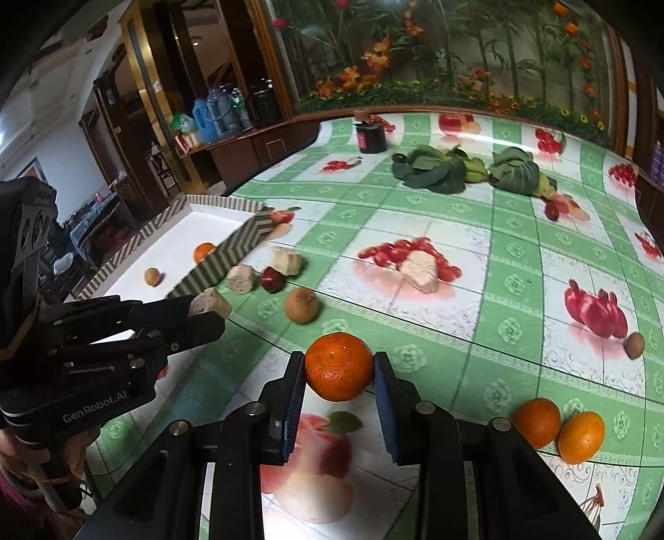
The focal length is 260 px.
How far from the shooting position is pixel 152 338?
4.05 inches

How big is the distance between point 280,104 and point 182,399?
1551 millimetres

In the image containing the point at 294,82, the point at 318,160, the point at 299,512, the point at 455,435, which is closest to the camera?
the point at 455,435

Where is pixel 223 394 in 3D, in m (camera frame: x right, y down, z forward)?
(-0.085, 0.076, 0.173)

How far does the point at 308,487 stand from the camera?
120 mm

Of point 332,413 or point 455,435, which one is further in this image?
point 332,413

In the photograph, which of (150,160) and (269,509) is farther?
(150,160)

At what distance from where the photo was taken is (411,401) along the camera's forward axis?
8.3 centimetres

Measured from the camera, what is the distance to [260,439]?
0.227ft

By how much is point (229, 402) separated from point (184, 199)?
387 mm

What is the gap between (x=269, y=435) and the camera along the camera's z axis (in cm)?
7.1

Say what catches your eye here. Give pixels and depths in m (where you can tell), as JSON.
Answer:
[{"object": "small brown fruit", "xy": [634, 344]}, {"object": "dark jar", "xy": [371, 137], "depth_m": 0.423}]

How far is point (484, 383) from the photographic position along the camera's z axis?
14.1 centimetres

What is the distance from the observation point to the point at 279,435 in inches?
2.81

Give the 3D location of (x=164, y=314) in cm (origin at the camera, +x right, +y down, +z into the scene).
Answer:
(-11.3, 1.3, 14.4)

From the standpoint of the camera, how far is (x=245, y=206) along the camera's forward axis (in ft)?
1.039
